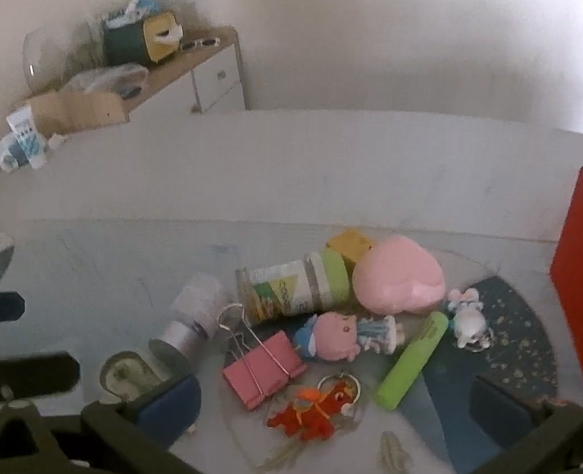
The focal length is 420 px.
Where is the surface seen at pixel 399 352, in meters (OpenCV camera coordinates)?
(0.066, 0.072, 0.251)

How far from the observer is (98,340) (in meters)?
0.333

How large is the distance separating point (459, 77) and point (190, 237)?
3.103ft

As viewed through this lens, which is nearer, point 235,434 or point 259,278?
point 235,434

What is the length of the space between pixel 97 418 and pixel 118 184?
0.518 metres

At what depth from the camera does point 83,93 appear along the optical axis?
72.8 centimetres

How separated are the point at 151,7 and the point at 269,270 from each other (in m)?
1.064

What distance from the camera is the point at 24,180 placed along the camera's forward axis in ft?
2.109

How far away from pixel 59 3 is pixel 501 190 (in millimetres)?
1056

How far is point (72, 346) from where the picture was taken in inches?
12.99

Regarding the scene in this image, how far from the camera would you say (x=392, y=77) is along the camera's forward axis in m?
1.106

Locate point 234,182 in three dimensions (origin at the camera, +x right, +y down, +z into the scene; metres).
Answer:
(-0.067, -0.064, 0.492)

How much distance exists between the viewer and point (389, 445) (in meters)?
0.205

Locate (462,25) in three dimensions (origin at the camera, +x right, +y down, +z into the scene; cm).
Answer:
(42.8, -57.2, 95.6)

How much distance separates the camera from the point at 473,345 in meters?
0.244

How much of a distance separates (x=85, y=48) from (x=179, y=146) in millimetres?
565

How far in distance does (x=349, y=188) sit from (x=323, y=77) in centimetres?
82.0

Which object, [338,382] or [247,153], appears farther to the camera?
[247,153]

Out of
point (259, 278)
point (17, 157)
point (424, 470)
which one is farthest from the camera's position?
point (17, 157)

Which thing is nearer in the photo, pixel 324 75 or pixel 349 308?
pixel 349 308

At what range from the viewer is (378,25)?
102.4 cm

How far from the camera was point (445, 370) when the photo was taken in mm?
236

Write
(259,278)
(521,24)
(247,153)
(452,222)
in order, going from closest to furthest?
(259,278)
(452,222)
(247,153)
(521,24)
